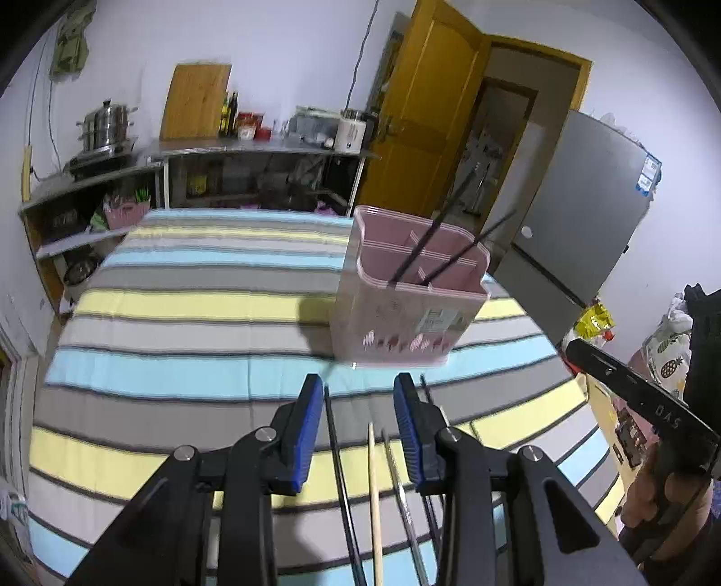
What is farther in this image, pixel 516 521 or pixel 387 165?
pixel 387 165

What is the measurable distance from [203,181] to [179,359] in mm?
1363

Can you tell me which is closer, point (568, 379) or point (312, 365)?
point (312, 365)

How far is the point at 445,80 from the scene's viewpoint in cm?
128.3

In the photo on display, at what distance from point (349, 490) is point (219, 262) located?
0.336m

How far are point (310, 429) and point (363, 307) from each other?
16.9 cm

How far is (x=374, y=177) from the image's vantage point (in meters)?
1.591

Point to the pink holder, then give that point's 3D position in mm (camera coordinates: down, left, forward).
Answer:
(405,298), at (-10, -44, 247)

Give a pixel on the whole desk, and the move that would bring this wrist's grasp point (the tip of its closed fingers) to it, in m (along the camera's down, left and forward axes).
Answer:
[189,315], offset (-0.028, 0.194, 0.151)

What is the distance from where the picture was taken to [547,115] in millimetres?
1810

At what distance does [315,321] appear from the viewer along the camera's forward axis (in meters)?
0.334

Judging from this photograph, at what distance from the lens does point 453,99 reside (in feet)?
4.715

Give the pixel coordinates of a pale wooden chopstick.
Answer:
(372, 487)

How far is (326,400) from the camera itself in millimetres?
256

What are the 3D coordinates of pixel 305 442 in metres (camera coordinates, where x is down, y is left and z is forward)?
(0.042, 0.016, 0.080)

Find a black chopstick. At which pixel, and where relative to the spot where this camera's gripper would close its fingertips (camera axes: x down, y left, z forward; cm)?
(336,455), offset (9.2, 1.7, 8.7)

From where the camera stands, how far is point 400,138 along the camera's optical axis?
1481 millimetres

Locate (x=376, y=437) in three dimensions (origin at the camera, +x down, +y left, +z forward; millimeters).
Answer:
(119, -19, 240)

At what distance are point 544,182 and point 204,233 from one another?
1.294m

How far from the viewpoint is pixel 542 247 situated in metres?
1.034

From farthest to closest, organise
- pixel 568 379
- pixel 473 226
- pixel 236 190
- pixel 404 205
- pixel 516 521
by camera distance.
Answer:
pixel 473 226 > pixel 404 205 > pixel 236 190 > pixel 568 379 > pixel 516 521
